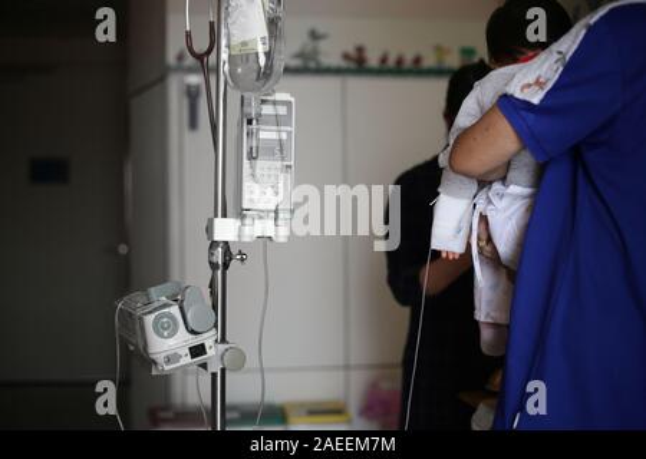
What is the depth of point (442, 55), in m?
2.580
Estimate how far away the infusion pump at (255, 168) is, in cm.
117.5
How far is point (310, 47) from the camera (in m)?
2.523
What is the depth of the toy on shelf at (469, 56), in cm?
253.7
